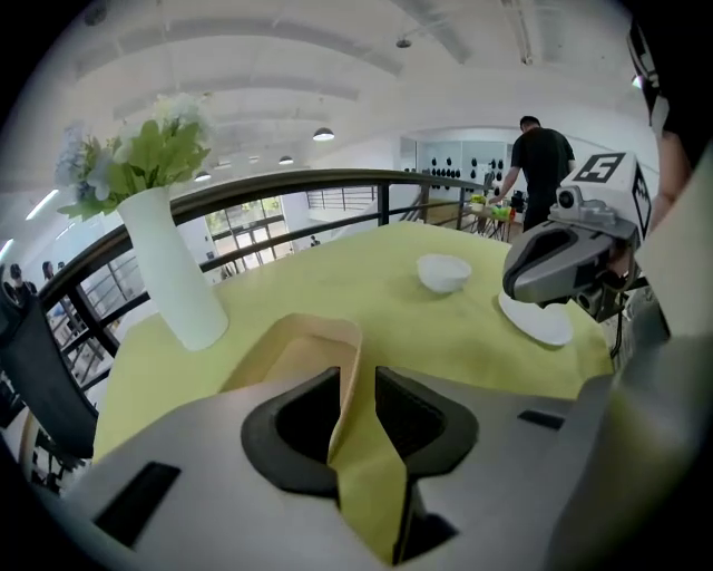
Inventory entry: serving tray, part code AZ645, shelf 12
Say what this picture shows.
It shows a wide-angle view from your gripper of a covered table with a tray, dishes and a flower vase, beside a railing in a large white room.

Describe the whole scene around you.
You are at a table with a yellow-green cover, holding your gripper over a tan tray, with a white vase of flowers, a small white bowl and a white dish nearby. Another robotic gripper reaches in from the right. Behind a dark railing is a bright, high-ceilinged space, where a person in dark clothes stands with their back to you.

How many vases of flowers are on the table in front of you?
There is one vase of flowers on the table.

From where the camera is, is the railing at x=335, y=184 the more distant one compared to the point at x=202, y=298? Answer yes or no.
yes

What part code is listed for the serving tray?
AZ645

